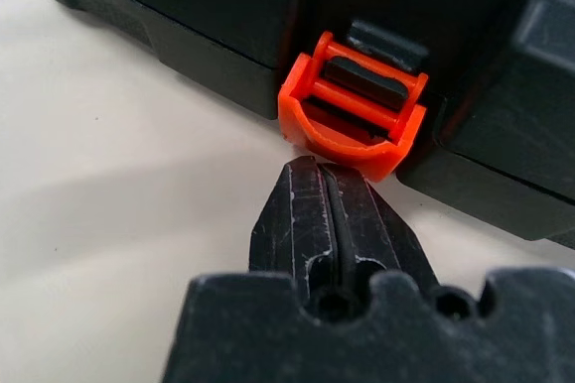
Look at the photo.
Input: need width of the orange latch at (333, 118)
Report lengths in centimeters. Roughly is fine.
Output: 3 centimeters
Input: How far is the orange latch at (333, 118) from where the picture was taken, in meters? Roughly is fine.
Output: 0.09 meters
